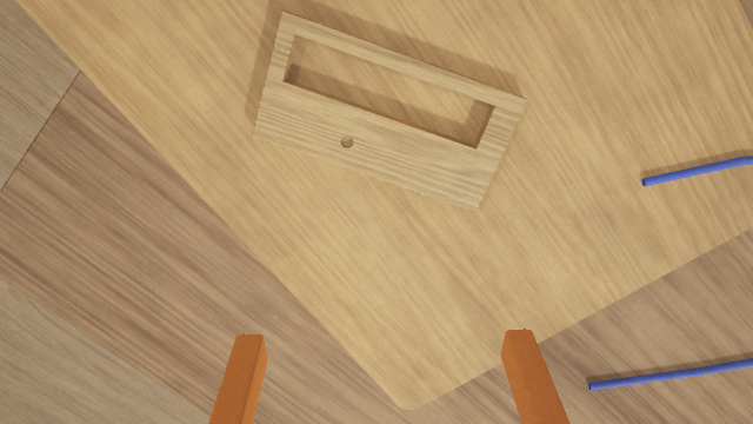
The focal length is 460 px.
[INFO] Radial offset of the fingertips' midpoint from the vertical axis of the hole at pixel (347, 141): 3 centimeters
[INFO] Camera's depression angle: 68 deg
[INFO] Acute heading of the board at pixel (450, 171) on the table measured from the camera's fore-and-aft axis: 76 deg
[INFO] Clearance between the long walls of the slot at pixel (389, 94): 3 centimeters
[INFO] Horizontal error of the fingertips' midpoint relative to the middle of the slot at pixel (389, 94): 4 centimeters
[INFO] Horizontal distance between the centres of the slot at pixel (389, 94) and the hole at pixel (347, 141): 4 centimeters
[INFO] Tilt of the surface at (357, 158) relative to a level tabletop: 0 deg
